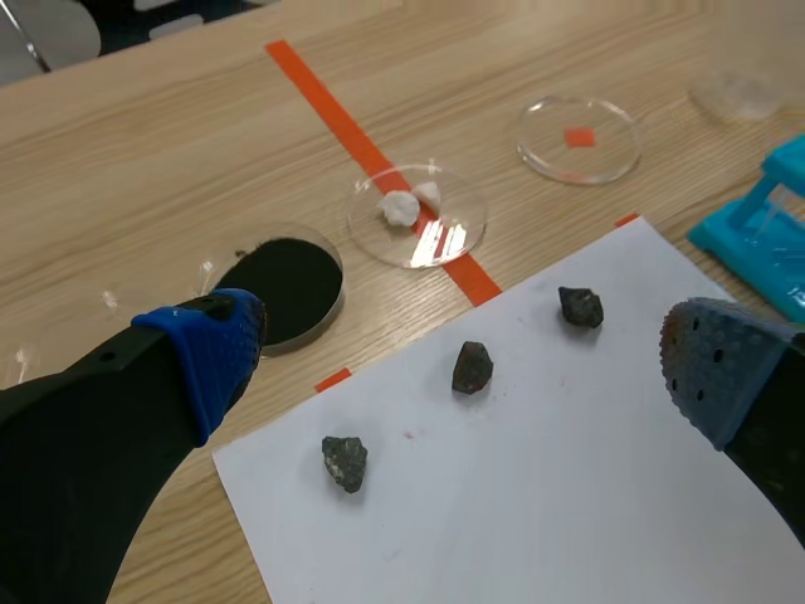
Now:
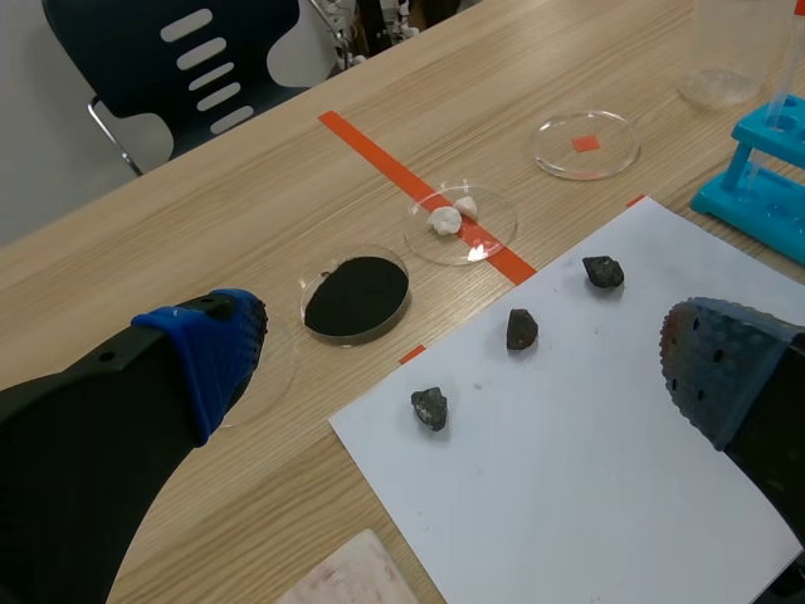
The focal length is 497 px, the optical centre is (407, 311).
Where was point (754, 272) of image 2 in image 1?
hidden
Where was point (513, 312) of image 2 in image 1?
[466, 346]
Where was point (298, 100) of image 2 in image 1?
[247, 18]
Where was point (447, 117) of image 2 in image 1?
[421, 75]
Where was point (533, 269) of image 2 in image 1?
[498, 289]
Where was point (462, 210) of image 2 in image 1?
[422, 199]
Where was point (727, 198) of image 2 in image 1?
[733, 235]
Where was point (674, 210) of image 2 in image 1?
[670, 240]
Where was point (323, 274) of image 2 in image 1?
[238, 254]
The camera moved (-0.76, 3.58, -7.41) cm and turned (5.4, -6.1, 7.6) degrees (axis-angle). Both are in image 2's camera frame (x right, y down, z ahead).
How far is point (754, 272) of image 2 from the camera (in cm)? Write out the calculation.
Same point in image 1: hidden, so can't triangulate
Depth by eye ~ 33.1 cm
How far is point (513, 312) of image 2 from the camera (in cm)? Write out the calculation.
Same point in image 1: (466, 346)
Lens distortion: small
Without the rotation = (466, 346) rotated by (-5.4, 6.1, -7.6) degrees = (529, 383)
Disparity in y = 383 - 312 = 71 px
Pixels from centre = 383 - 311 = 72 px
Depth = (focal length * move down - pixels from centre * move ahead) / disparity = (497 * 3.58 - 72 * (-7.41)) / 71 = (1779.26 - (-533.52)) / 71 = 2312.78 / 71 = 32.6 cm
